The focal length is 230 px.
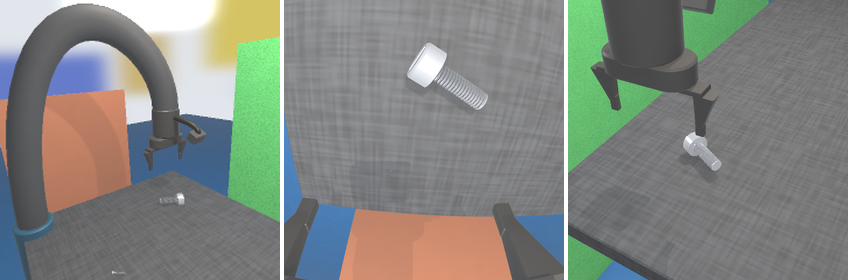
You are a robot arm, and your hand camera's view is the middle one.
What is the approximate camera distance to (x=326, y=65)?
174 millimetres

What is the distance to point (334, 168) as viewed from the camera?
8.99 inches

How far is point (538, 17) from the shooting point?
159mm

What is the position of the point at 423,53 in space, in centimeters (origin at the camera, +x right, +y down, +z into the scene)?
(0.0, -5.7, 14.8)

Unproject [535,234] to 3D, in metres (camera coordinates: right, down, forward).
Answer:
(0.963, 0.802, 1.714)

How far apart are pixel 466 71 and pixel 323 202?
217 mm

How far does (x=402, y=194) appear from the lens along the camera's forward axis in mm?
249

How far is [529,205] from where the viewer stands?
0.269 metres

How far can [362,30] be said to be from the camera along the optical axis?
0.532 feet

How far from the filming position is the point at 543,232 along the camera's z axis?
67.30 inches

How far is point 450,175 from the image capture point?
9.34 inches

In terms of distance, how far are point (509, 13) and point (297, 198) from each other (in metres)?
1.646

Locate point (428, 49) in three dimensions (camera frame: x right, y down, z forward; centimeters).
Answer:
(0.4, -6.1, 14.9)

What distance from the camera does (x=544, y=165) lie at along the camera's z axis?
23.7 cm

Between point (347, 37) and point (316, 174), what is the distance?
14.9 centimetres

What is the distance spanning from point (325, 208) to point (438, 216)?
3.493 ft
